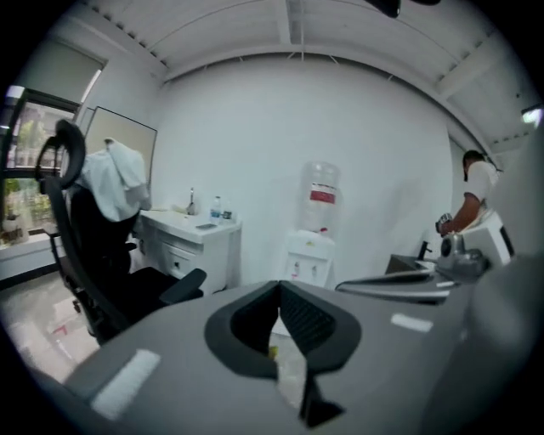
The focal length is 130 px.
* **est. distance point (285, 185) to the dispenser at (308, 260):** 57.2 centimeters.
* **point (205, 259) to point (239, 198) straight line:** 55.5 centimeters.
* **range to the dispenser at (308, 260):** 75.2 centimeters.
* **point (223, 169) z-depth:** 104.0 centimeters.
